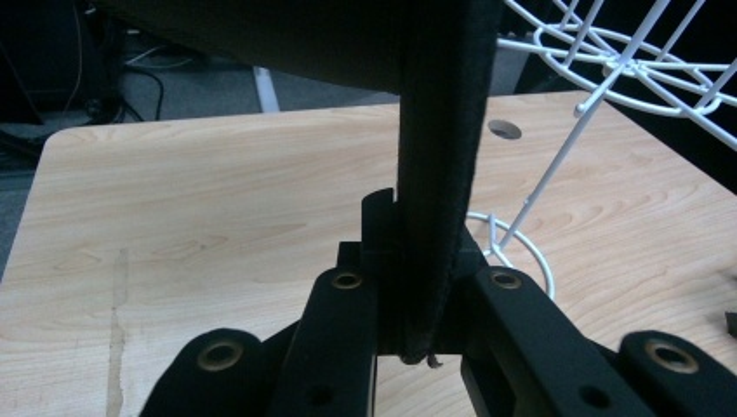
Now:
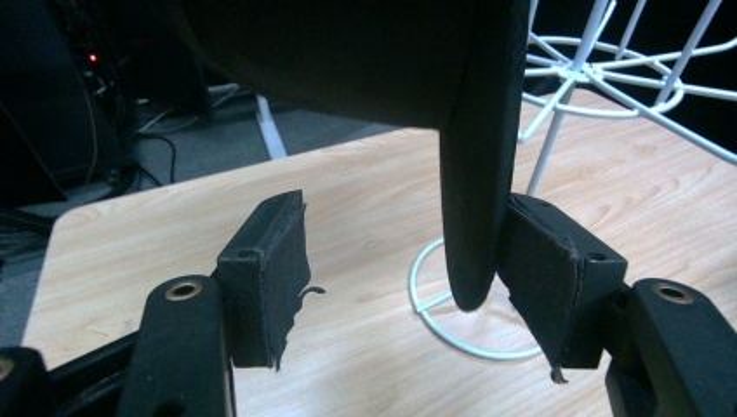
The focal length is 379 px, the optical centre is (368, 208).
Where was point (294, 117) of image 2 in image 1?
[292, 76]
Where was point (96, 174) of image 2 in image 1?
[76, 101]
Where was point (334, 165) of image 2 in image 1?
[343, 127]
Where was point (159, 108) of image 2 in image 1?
[150, 43]
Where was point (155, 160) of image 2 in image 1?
[141, 97]
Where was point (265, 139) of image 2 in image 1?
[258, 94]
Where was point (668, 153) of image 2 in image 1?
[661, 167]
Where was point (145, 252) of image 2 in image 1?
[143, 184]
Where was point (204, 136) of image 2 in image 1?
[195, 80]
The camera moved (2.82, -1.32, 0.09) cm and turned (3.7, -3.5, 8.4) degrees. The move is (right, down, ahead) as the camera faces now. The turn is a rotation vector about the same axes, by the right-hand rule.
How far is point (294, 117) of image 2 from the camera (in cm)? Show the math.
Same point in image 1: (292, 76)
Lens distortion: small
With the camera's turn undone = (292, 76) rotated by (-3.7, 3.5, -8.4) degrees = (301, 115)
Shift in x = 301 − 294 = 7 px, too small to triangulate
Depth by eye ≈ 178.3 cm
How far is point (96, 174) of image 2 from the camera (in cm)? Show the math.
Same point in image 1: (76, 101)
Lens distortion: small
With the camera's turn undone = (76, 101) rotated by (-3.7, 3.5, -8.4) degrees = (105, 170)
Shift in x = 105 − 96 = 9 px, too small to triangulate
Depth by eye ≈ 132.7 cm
